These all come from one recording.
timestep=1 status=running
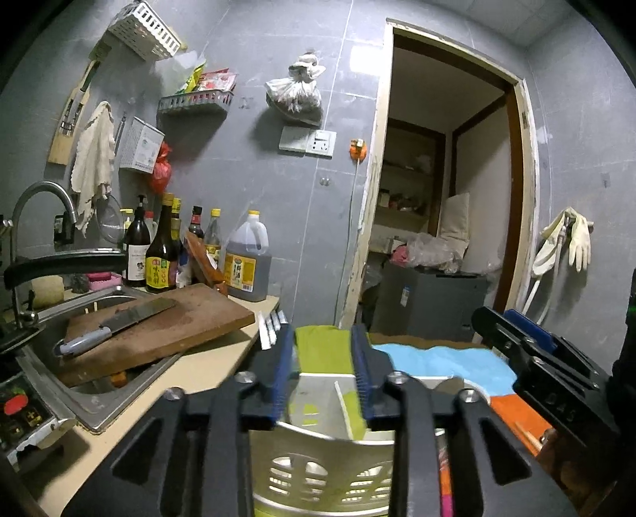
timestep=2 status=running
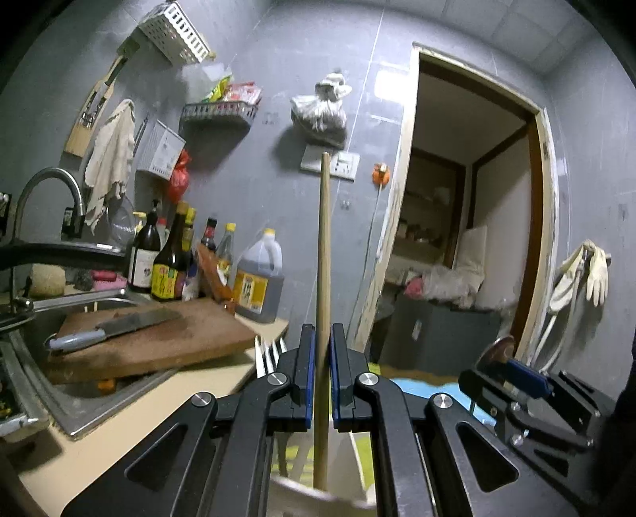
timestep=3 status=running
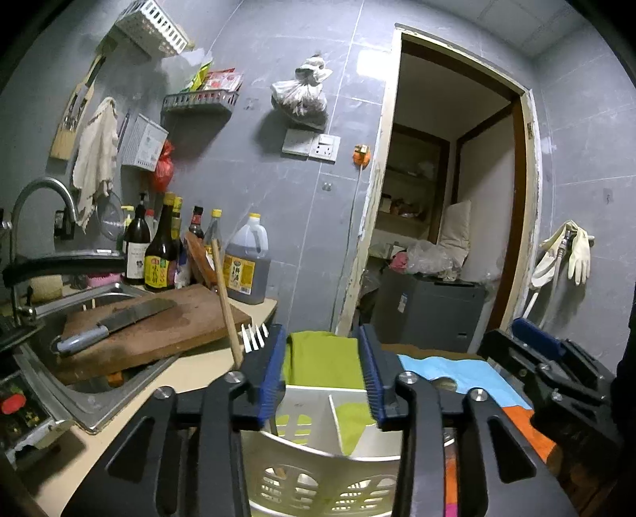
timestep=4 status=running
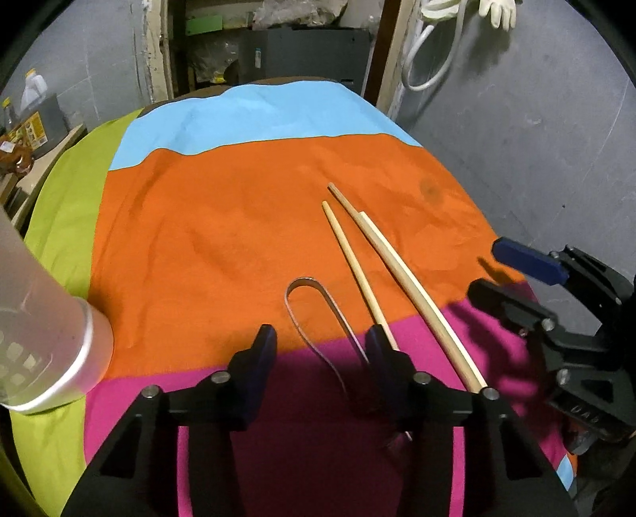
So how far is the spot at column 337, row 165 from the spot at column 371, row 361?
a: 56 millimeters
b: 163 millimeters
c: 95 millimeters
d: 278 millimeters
b
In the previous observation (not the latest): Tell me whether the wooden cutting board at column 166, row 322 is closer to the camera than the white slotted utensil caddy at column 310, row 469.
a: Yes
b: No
b
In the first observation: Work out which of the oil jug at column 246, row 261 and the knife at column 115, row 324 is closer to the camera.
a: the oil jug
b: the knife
b
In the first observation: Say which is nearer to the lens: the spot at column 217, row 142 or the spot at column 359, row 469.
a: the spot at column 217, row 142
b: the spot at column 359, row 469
b
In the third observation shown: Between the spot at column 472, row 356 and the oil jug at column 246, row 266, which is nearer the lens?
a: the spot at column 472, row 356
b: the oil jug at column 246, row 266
a
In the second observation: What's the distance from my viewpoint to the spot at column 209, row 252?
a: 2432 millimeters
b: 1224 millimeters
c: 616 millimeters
c
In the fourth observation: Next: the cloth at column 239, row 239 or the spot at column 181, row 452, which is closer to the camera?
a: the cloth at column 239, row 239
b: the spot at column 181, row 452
b
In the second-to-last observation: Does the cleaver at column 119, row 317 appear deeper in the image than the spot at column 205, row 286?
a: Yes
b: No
b
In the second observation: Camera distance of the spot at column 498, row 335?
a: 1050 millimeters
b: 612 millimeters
a
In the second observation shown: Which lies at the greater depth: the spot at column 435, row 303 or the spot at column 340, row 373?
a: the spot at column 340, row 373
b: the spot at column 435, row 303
b
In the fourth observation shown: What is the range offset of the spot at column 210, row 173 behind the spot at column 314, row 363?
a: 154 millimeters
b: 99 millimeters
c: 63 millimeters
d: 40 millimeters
c
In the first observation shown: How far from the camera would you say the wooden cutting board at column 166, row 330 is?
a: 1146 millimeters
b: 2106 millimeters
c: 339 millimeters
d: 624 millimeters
c
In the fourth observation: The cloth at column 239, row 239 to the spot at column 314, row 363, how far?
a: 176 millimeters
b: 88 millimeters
b
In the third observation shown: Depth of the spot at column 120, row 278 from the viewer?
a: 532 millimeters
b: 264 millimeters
a
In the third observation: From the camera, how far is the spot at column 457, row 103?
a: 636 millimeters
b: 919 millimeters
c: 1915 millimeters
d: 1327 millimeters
d
